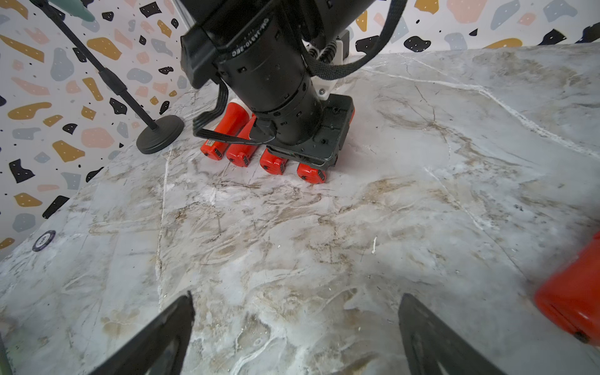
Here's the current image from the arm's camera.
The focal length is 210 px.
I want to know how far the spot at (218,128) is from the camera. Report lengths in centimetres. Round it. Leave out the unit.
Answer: 39
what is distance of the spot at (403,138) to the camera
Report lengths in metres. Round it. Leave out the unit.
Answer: 0.30
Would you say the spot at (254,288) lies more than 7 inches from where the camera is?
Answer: Yes
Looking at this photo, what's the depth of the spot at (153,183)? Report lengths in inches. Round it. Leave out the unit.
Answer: 16
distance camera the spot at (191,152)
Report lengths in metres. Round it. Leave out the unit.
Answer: 0.43
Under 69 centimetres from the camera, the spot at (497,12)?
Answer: Yes
